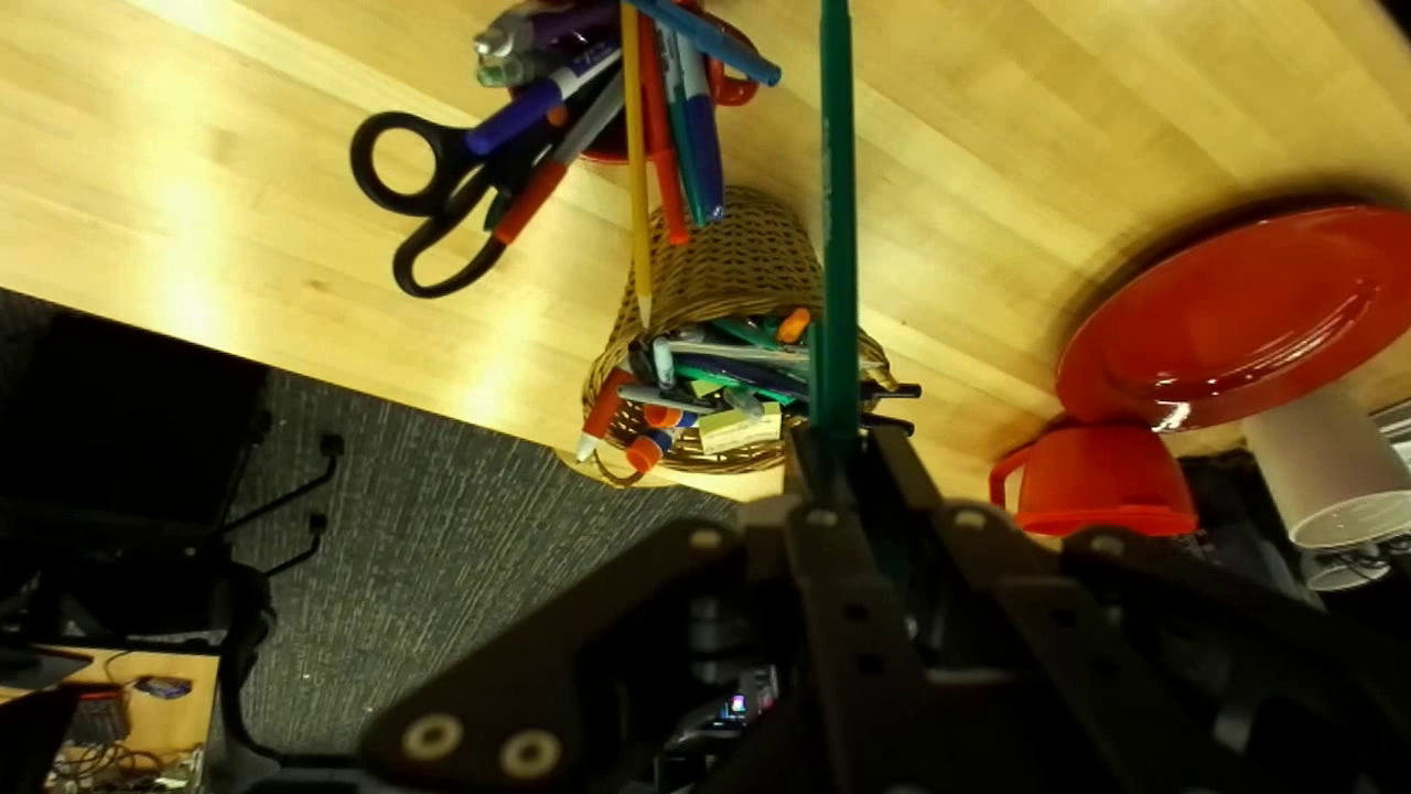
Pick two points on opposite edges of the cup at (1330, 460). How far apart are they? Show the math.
Physical size ≈ 14.6 cm
Endpoints: (1304, 396), (1364, 542)
Size in pixels = √((1364 − 1304)² + (542 − 396)²) = 158 px
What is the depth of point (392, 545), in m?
2.974
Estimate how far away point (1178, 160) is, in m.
0.498
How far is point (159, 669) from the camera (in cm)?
185.9
